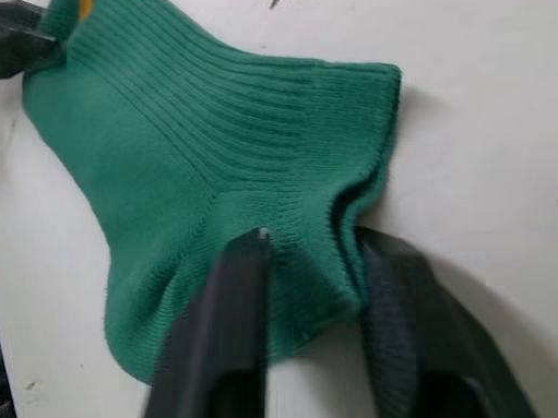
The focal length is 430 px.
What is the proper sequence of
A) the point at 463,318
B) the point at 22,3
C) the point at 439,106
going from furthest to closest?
the point at 22,3 → the point at 439,106 → the point at 463,318

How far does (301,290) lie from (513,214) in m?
0.04

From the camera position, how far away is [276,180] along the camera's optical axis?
0.357ft

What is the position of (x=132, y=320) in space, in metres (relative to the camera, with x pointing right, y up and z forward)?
(-0.039, -0.030, 0.116)

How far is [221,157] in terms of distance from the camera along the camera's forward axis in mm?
121

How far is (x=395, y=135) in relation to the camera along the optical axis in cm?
9.8

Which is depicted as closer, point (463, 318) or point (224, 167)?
point (463, 318)

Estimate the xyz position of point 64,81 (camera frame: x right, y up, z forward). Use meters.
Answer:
(-0.092, 0.055, 0.181)

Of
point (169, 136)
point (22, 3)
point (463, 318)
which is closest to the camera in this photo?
point (463, 318)

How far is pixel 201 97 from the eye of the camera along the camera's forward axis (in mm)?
133

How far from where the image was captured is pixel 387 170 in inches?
3.82

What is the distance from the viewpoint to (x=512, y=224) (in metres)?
0.09

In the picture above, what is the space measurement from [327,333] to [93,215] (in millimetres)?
104

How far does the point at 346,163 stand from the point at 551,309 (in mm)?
50

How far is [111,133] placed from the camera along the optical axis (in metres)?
0.15

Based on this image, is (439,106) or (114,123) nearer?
(439,106)

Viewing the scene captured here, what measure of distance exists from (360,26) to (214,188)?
0.192ft

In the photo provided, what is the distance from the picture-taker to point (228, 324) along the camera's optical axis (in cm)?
6.5

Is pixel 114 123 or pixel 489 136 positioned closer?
pixel 489 136

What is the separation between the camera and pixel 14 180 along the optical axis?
0.20 m

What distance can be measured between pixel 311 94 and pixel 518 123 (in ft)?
0.15

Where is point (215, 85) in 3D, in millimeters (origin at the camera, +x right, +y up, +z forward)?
(-19, 38, 130)

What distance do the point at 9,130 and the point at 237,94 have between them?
15.4 cm
